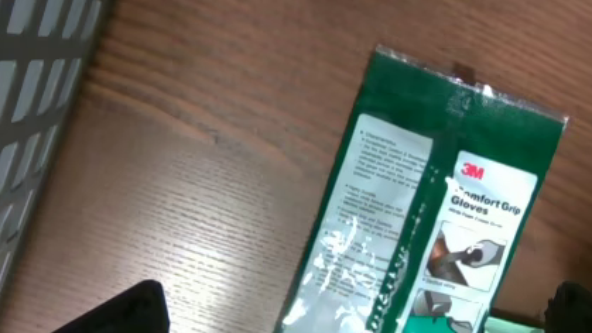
<question>Need depth of pixel (4, 89) from the camera. (in m) Answer in JSON.</question>
<answer>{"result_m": 0.179}</answer>
<question>Does pixel (360, 175) fall at a range of less than 0.45 meters from the camera? Answer in JSON.</question>
<answer>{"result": true}</answer>
<question>Estimate how far from the lens pixel (6, 268) is. (in m) Answer in JSON.</question>
<answer>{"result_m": 0.271}</answer>
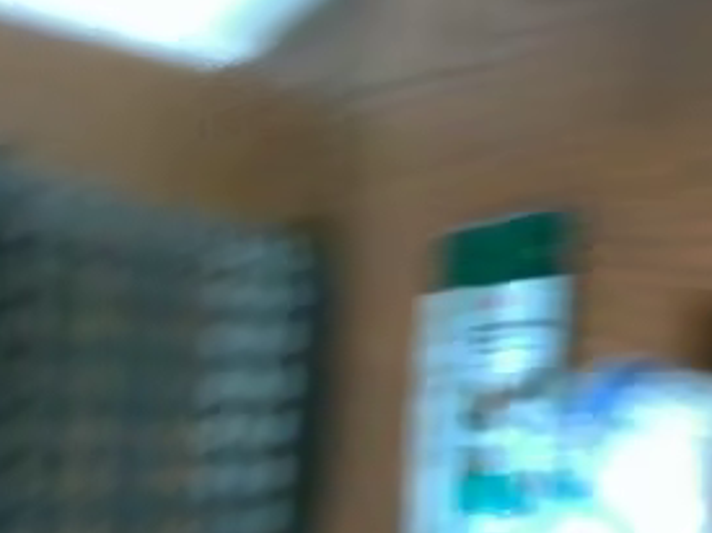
<question>Need depth of pixel (301, 485) from the camera. (in m) Answer in JSON.</question>
<answer>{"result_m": 0.689}</answer>
<question>Does pixel (216, 415) fall at a range of less than 0.9 meters from the camera? Answer in JSON.</question>
<answer>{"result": true}</answer>
<question>Estimate how far from the lens pixel (547, 360) is. (in m) Answer in JSON.</question>
<answer>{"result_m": 0.451}</answer>
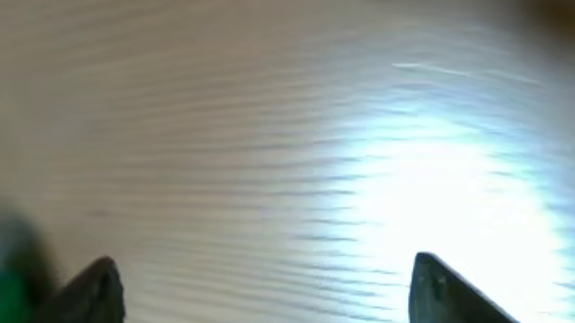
<question>Need depth of pixel (520, 294) from the camera. (in m) Answer in JSON.</question>
<answer>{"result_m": 0.155}</answer>
<question>Does pixel (294, 61) fall at a range of less than 0.08 meters from the camera? Answer in JSON.</question>
<answer>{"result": false}</answer>
<question>Estimate how far from the lens pixel (213, 0) is. (in m) Answer in JSON.</question>
<answer>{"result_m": 0.161}</answer>
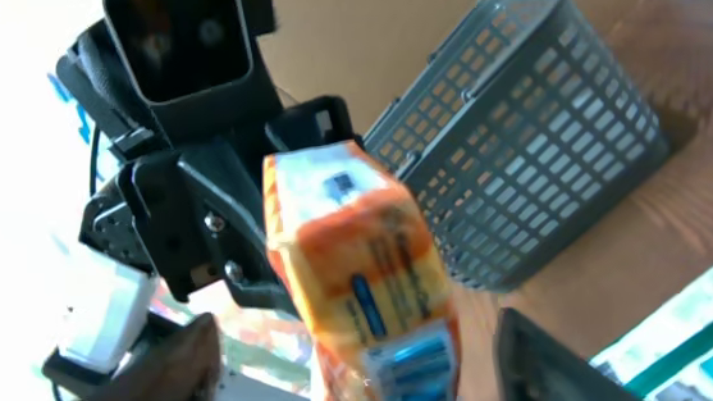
<question>Need depth of pixel (368, 370) from the camera. (in m) Answer in JSON.</question>
<answer>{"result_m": 0.066}</answer>
<question>Does pixel (467, 73) fall at a range of less than 0.41 meters from the camera? Answer in JSON.</question>
<answer>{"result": false}</answer>
<question>Estimate how far from the lens pixel (265, 130) is. (in m) Answer in JSON.</question>
<answer>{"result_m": 0.165}</answer>
